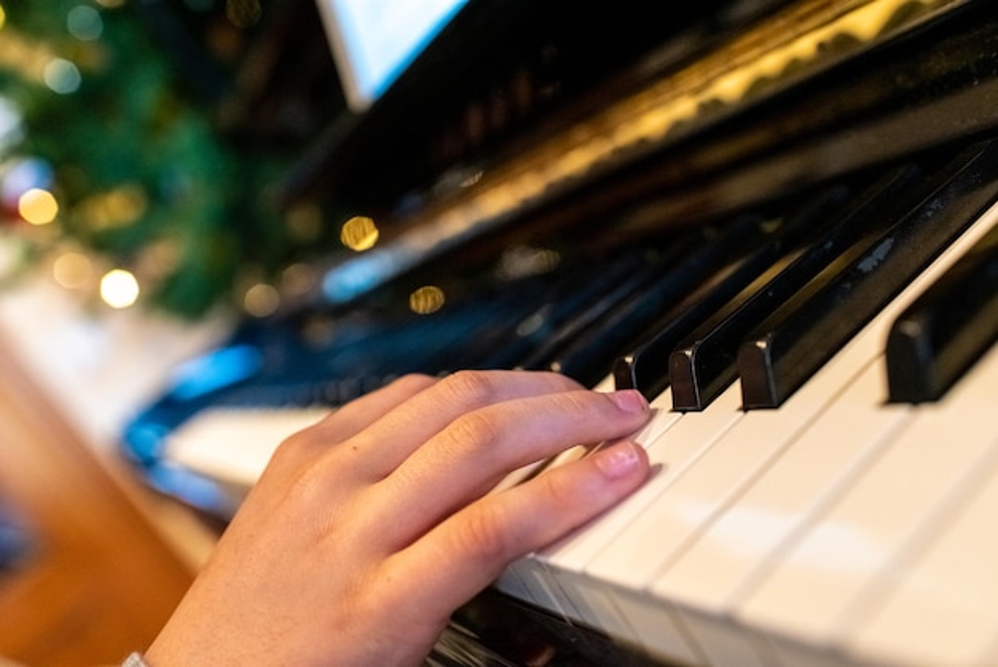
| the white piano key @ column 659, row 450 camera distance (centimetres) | 36.7 |
